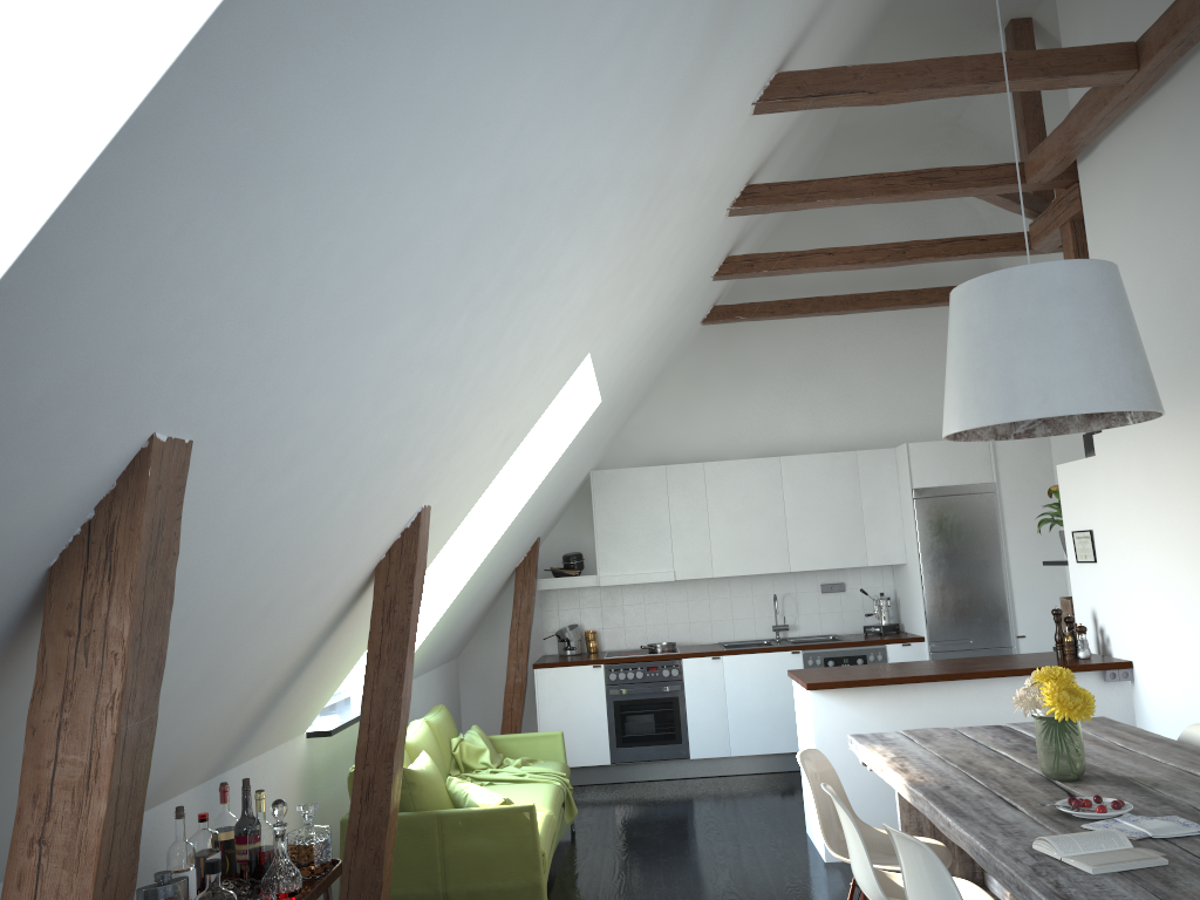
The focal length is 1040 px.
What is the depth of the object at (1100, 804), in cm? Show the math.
Opposite edges: (1065, 800), (1127, 807)
Real size ≈ 18.0 cm
Apparent size = √((1127 - 1065)² + (807 - 800)²) = 62 px
Distance = focal length · real size / apparent size = 1040 · 18.0 / 62 = 301.9 cm
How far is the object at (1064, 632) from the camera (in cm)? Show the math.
Opposite edges: (1059, 608), (1063, 665)
Real size ≈ 31.7 cm
Apparent size = √((1063 - 1059)² + (665 - 608)²) = 57 px
Distance = focal length · real size / apparent size = 1040 · 31.7 / 57 = 578.4 cm
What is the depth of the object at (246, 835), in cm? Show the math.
Opposite edges: (247, 778), (247, 879)
Real size ≈ 30.2 cm
Apparent size = 879 - 778 = 101 px
Distance = focal length · real size / apparent size = 1040 · 30.2 / 101 = 311.0 cm
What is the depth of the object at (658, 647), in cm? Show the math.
Opposite edges: (640, 648), (676, 646)
Real size ≈ 28.9 cm
Apparent size = √((676 - 640)² + (648 - 646)²) = 36 px
Distance = focal length · real size / apparent size = 1040 · 28.9 / 36 = 834.9 cm
